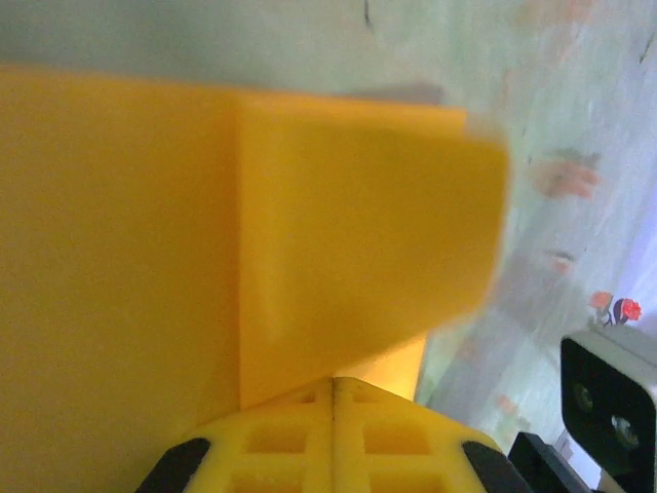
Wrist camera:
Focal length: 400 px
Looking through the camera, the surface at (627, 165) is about 329 millimeters away.
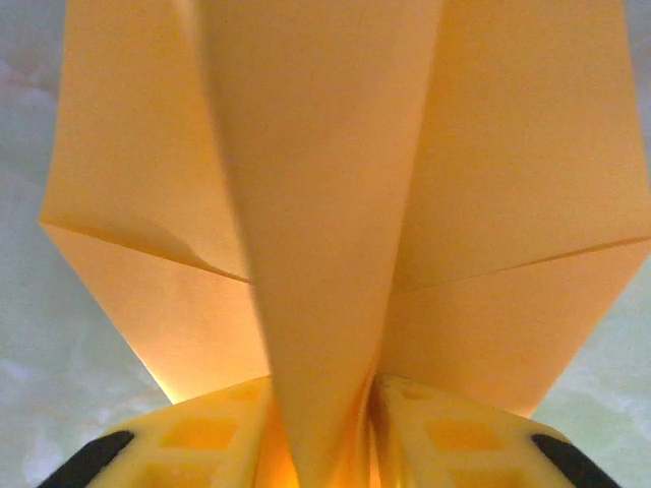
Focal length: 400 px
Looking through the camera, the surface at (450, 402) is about 75 millimeters away.
